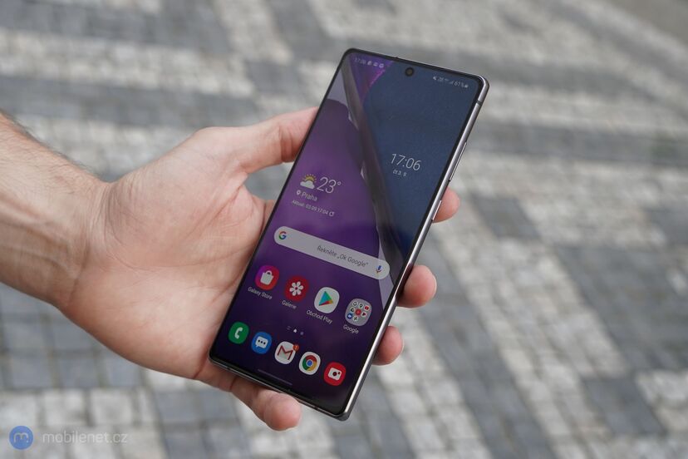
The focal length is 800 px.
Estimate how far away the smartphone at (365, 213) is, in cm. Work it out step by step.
Edge pixels: (416, 63), (275, 391)
Real size parallel to the image plane ~ 16.1 cm
Size in the image = sqrt((416 - 275)**2 + (391 - 63)**2) = 357 px
Distance from the camera = focal length * real size / size in the image = 800 * 16.1 / 357 = 36.1 cm
